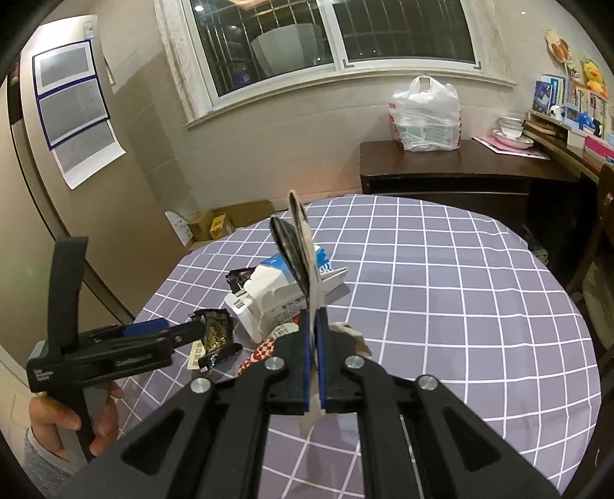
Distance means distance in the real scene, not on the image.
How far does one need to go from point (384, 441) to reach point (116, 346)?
0.503 feet

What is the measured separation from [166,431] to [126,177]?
987 millimetres

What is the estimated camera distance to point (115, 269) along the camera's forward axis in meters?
0.640

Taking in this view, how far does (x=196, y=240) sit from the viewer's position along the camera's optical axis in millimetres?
1208

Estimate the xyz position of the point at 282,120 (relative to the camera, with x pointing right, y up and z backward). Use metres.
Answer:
(-0.116, 0.603, -0.910)

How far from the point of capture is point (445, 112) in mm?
574

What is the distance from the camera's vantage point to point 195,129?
0.982m

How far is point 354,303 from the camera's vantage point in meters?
0.229

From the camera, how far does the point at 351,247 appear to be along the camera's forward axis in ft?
0.971

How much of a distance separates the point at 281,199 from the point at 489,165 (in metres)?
0.964

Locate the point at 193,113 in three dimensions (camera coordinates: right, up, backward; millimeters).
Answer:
(-581, 721, -916)

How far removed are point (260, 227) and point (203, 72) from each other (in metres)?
1.130

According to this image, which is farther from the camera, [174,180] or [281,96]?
[174,180]

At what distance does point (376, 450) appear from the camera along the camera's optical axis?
39 millimetres

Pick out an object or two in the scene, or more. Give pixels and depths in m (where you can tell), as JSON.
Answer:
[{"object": "yellow duck toy", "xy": [592, 76]}, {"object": "dark wooden sideboard", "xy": [459, 169], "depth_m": 0.539}, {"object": "white plastic bag", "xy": [426, 115], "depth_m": 0.605}, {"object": "folded newspaper bag", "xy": [299, 246], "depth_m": 0.122}]

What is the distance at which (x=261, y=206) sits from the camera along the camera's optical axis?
1223 mm

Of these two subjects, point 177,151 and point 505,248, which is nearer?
point 505,248
